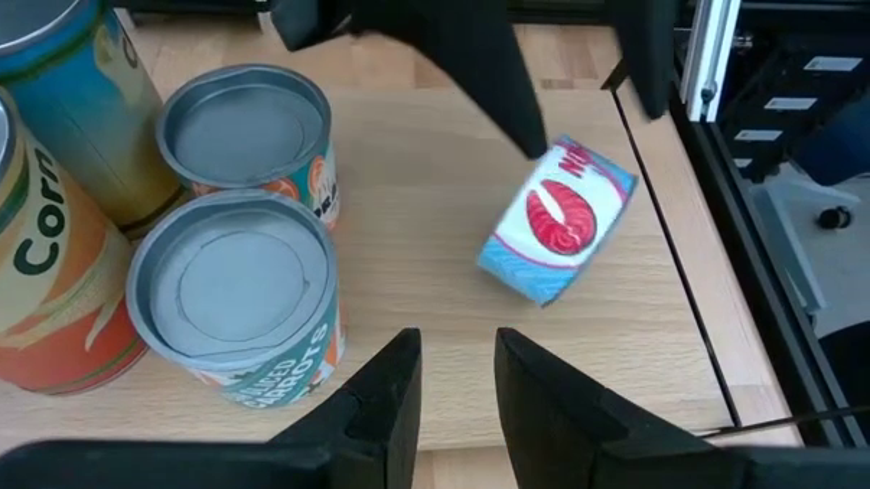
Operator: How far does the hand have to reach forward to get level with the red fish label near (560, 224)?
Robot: approximately 62 mm
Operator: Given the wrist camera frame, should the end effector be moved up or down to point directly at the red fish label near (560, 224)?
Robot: up
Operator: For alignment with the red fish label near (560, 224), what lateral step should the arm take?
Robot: right by 41 mm
